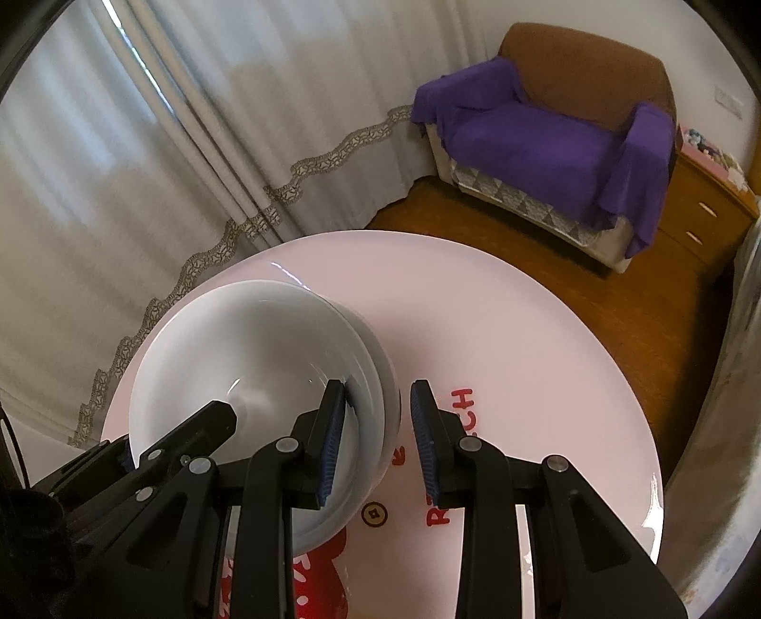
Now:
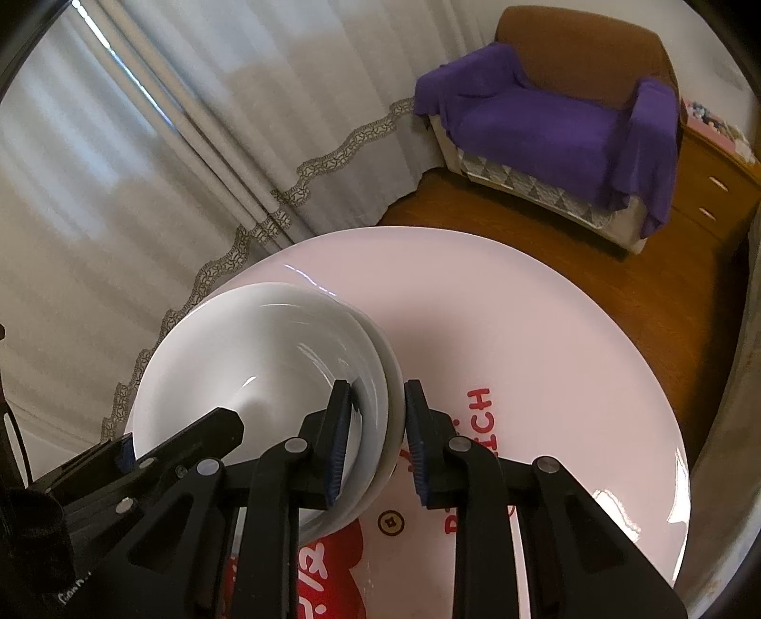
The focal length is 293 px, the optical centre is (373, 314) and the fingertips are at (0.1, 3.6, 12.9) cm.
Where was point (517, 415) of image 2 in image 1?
[497, 415]
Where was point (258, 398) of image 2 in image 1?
[250, 396]
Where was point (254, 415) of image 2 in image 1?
[245, 413]
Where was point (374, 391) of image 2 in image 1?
[368, 391]
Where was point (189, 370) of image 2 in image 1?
[183, 366]
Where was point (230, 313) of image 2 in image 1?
[223, 309]
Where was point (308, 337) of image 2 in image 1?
[300, 336]
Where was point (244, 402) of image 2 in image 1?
[236, 399]
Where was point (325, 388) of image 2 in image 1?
[317, 388]
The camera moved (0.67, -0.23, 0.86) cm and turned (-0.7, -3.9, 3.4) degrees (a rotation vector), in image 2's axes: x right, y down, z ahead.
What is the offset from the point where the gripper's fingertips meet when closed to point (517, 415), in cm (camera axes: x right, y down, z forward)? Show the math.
In image 1: (497, 415)
Lens distortion: too large to triangulate
Estimated depth ≈ 12.4 cm
Right of the camera ≈ 7.0 cm
Down from the camera ≈ 4.9 cm
From the fingertips = (right, down, depth) − fingertips = (7.0, 4.9, 12.4) − (0.1, 3.6, 12.9) = (6.9, 1.3, -0.5) cm
Would closing now pinch that exact spot? no
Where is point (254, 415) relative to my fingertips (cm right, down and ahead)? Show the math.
In image 1: (245, 413)
Lens distortion: noticeable, but triangulation still works here
Corrected for the turn = (245, 413) rotated by (0.7, 3.9, -3.4) degrees = (274, 413)
Disparity in x = 274 − 254 = 20 px
Pixels from centre = 274 − 373 = -99 px
Depth = (focal length × move right − pixels from centre × move ahead) ÷ disparity = (293 × 0.67 − (-99) × 0.86) ÷ 20 = (196.31 − (-85.14)) ÷ 20 = 281.45 ÷ 20 = 14.1 cm
Right of the camera ≈ -6.4 cm
Down from the camera ≈ 5.4 cm
From the fingertips = (right, down, depth) − fingertips = (-6.4, 5.4, 14.1) − (0.1, 3.6, 12.9) = (-6.5, 1.8, 1.2) cm
Would closing now pinch that exact spot? no
